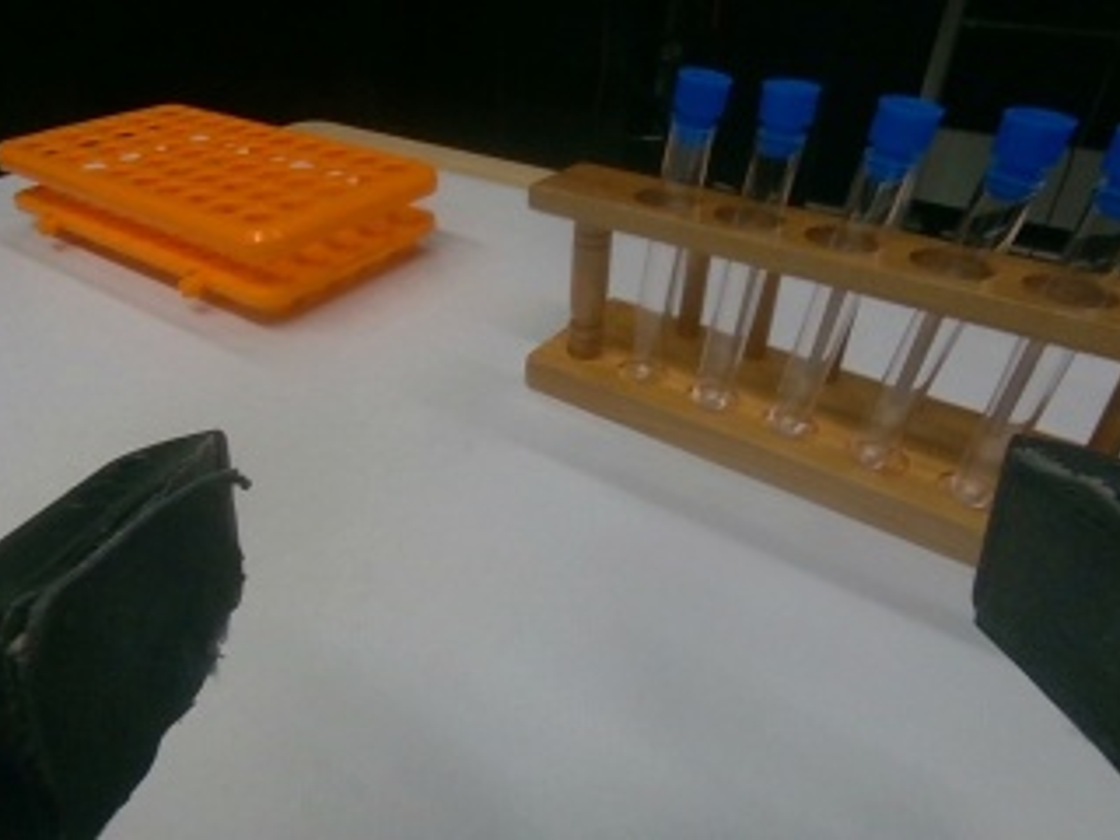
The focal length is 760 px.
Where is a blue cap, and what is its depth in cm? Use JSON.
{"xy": [908, 117], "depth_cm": 19.9}
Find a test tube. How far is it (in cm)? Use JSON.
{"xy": [789, 96], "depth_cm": 21.7}
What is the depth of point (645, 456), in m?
0.28
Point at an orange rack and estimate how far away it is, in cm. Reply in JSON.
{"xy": [253, 208], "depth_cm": 35.4}
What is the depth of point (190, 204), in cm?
35.9
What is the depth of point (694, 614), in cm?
22.0
